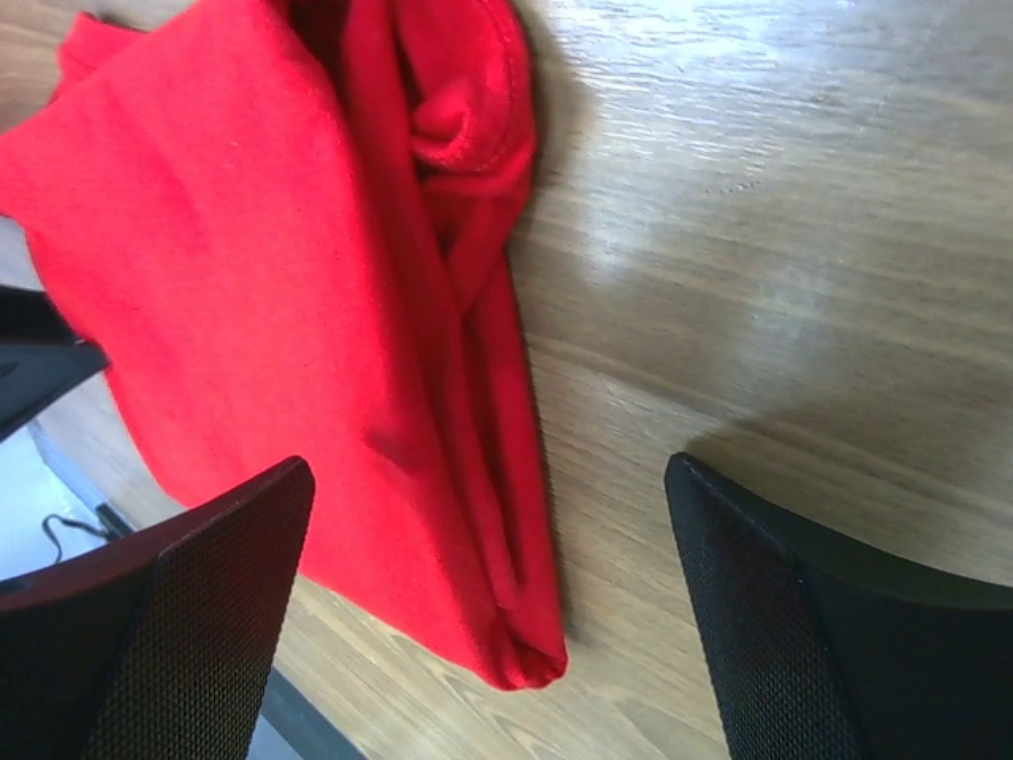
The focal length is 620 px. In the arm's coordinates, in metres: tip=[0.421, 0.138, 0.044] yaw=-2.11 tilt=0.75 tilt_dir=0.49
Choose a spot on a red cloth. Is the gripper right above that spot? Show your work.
Red cloth: at (265, 193)
Spot straight below the gripper: (541, 424)
Error right in the picture ~ -0.066 m
Error up in the picture ~ 0.056 m
Picture right, in the arm's axes = (cos(yaw), sin(yaw)) = (cos(-2.11), sin(-2.11)) = (-0.513, -0.858)
Picture up, in the arm's axes = (-sin(yaw), cos(yaw)) = (0.858, -0.513)
Move = error right * picture right + error up * picture up = -0.066 * (-0.513, -0.858) + 0.056 * (0.858, -0.513) = (0.082, 0.028) m
Target = tip + move = (0.421, 0.138) + (0.082, 0.028) = (0.503, 0.166) m
Length of the move = sqrt(0.082**2 + 0.028**2) = 0.087 m
Lined up (within 0.02 m)? 0.087 >= 0.02, so no
